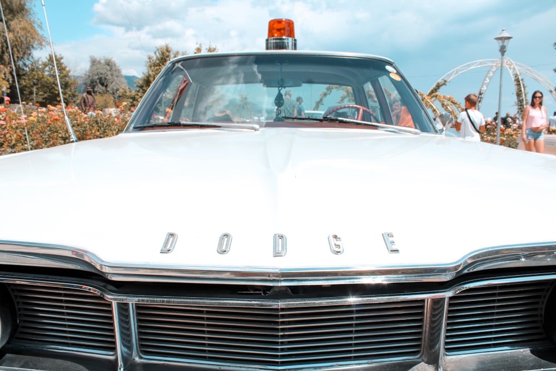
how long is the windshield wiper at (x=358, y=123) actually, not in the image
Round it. 2 feet
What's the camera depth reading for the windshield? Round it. 9 feet
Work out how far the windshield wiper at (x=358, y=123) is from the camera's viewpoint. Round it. 9 feet
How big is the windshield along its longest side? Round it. 4 feet
